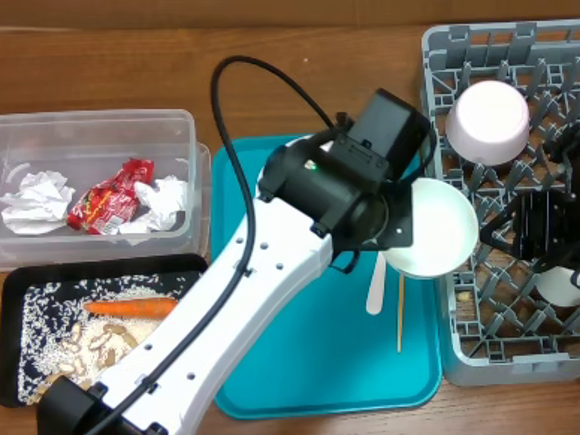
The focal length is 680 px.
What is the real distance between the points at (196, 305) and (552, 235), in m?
0.35
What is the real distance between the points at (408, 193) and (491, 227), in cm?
10.4
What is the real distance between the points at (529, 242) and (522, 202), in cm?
4.0
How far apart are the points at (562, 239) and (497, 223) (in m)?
0.08
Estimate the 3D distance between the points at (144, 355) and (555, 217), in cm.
39.6
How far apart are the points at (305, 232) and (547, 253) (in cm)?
26.5
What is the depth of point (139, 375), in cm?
42.1
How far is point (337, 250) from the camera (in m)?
0.51
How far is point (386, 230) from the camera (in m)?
0.67
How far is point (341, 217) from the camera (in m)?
0.48
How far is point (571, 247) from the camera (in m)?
0.65
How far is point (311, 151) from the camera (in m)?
0.50
